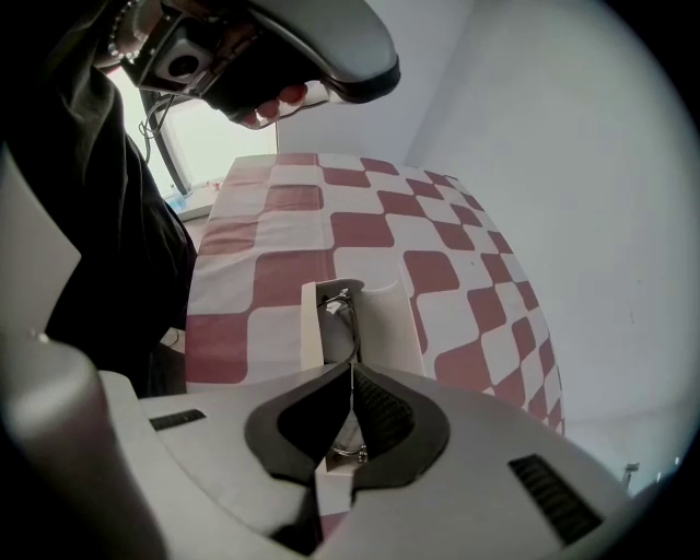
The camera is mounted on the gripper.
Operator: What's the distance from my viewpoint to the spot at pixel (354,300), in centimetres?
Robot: approx. 17 centimetres
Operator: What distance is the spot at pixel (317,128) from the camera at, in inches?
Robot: approx. 36 inches
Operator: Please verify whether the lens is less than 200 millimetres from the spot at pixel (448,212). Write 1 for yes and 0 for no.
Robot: 0
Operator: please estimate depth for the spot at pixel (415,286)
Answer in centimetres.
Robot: approx. 20 centimetres
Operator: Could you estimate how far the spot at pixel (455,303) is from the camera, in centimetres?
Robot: approx. 20 centimetres
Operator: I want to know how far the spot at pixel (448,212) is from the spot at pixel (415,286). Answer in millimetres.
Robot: approx. 220 millimetres
